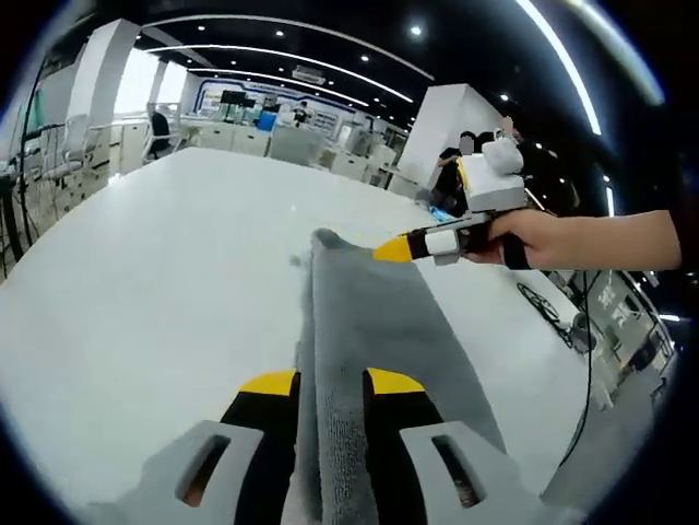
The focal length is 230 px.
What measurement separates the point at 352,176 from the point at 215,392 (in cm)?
282.4

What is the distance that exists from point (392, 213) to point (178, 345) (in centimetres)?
69.7

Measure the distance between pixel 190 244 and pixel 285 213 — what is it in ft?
0.70

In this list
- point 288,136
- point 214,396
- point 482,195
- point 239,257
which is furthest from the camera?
point 288,136

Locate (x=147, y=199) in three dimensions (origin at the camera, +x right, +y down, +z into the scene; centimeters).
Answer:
(-35.7, -12.3, 30.4)

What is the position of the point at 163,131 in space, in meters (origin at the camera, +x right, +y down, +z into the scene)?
(-1.712, -1.292, 1.447)

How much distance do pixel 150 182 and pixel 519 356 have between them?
82.5 centimetres

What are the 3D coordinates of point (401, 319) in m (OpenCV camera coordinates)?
(0.069, 0.061, 0.252)

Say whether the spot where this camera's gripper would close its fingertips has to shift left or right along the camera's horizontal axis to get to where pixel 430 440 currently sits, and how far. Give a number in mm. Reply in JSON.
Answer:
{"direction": "right", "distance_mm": 30}

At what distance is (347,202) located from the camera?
0.65 meters

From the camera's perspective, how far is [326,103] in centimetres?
506.5

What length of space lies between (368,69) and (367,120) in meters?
1.66

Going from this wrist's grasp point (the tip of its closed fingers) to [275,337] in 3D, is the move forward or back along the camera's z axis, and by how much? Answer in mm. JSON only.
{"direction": "forward", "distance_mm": 71}

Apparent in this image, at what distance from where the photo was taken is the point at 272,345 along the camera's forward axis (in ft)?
0.61

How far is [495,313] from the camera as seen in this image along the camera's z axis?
1.283 feet

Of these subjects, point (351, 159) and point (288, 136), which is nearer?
point (288, 136)

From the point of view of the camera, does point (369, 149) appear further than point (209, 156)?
Yes

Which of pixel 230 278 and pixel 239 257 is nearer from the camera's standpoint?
pixel 230 278

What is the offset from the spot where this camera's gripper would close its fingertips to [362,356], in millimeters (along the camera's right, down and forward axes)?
(21, 29, 68)

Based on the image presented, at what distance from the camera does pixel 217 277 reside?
230 millimetres

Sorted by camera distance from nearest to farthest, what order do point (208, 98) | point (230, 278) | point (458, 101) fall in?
point (230, 278) < point (458, 101) < point (208, 98)

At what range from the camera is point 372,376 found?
9.7cm

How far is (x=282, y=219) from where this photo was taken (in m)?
0.41

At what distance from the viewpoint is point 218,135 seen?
6.661 ft

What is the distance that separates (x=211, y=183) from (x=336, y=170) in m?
2.36

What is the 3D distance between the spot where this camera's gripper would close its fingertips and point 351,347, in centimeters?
7.8

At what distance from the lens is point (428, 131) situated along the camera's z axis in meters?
3.17
